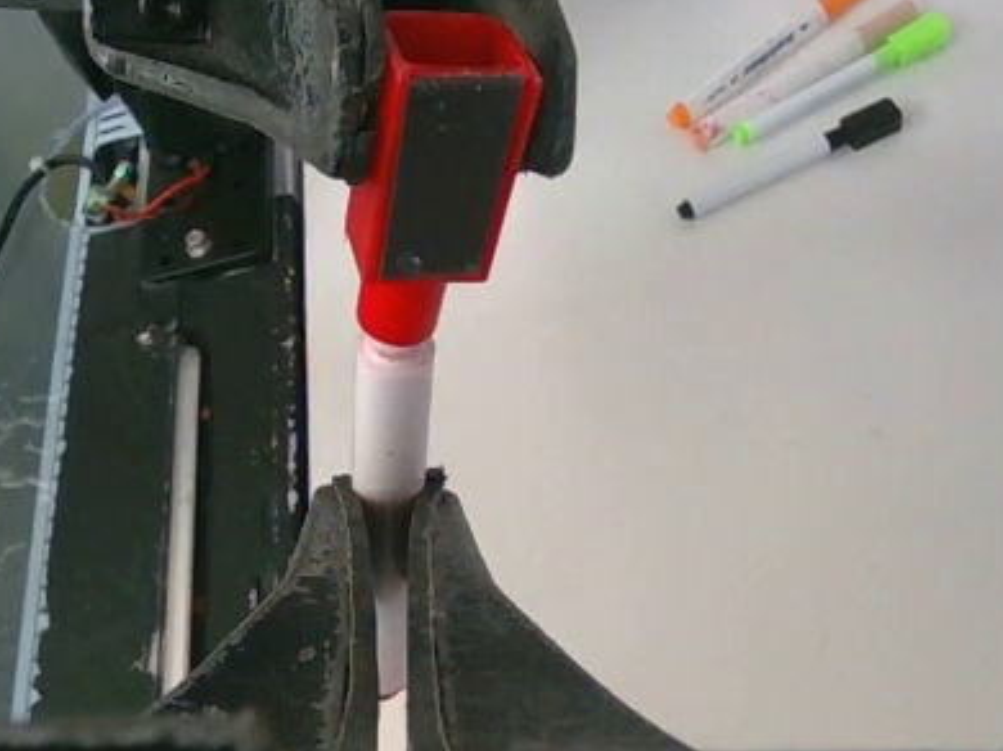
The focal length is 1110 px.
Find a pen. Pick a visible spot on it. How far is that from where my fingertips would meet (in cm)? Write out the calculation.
Where the fingertips would meet: pixel (396, 510), depth ≈ 14.9 cm
Pen: pixel (873, 124), depth ≈ 48.4 cm
Forward = object depth - fingertip depth = 48.4 - 14.9 = 33.5 cm
Right of the fingertips ≈ 20.6 cm
Down from the fingertips ≈ -13.0 cm
Distance = √(forward² + right² + down²) = √(33.5² + 20.6² + (-13.0)²) = 41.4 cm
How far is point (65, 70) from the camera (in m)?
0.69
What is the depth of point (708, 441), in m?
0.44
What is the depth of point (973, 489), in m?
0.40
